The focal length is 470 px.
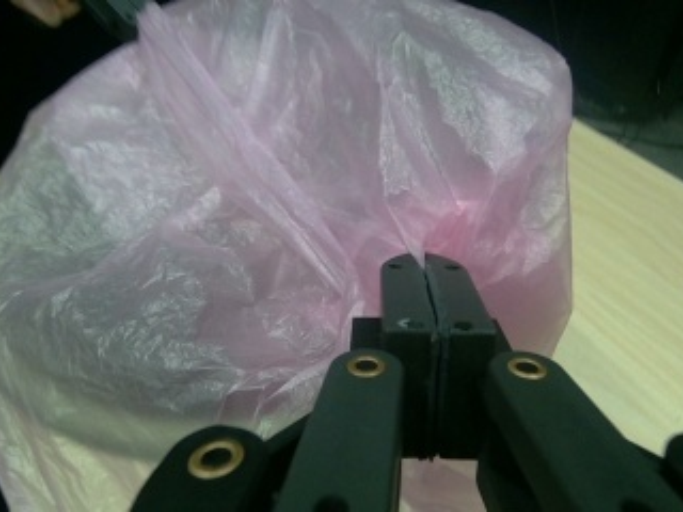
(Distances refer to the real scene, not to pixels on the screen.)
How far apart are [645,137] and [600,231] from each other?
143.9 cm

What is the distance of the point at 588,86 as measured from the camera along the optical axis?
1.55 m

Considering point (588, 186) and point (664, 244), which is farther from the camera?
point (588, 186)

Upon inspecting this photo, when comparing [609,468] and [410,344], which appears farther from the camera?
[410,344]

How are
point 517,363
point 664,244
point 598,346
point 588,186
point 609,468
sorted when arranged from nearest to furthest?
point 609,468
point 517,363
point 598,346
point 664,244
point 588,186

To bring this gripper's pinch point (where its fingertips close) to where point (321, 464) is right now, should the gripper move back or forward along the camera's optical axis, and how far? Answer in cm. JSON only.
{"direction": "back", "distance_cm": 5.9}

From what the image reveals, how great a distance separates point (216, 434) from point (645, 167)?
51.9 centimetres

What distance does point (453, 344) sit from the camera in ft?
0.25

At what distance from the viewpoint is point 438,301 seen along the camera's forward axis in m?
0.09

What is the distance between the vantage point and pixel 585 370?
1.046ft

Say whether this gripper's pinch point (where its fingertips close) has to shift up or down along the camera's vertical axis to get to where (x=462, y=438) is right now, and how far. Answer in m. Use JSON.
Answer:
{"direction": "down", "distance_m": 0.025}

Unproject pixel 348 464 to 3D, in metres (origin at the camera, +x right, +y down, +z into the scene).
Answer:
(0.001, 0.024, 0.053)

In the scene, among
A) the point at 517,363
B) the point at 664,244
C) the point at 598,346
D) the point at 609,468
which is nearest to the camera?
the point at 609,468

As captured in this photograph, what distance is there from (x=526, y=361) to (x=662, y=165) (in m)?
1.72

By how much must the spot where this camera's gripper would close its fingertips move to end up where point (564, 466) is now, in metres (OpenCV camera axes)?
(0.009, 0.017, -0.061)

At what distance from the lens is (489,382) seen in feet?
0.23

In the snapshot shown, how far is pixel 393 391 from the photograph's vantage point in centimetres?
6.5

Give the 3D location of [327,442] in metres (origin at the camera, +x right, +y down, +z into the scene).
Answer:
(-0.002, 0.023, 0.056)

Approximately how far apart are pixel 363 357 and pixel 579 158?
0.48 meters

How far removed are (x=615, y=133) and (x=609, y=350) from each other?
151.9 centimetres

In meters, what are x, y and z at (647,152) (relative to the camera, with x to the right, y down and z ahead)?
(1.022, -0.346, 1.472)

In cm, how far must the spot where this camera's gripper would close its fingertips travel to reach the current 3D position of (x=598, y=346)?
28.4

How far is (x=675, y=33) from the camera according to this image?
128.6cm

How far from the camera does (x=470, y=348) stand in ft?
0.25

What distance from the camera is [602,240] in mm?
393

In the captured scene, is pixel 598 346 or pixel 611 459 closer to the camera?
pixel 611 459

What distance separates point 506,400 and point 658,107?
183.9cm
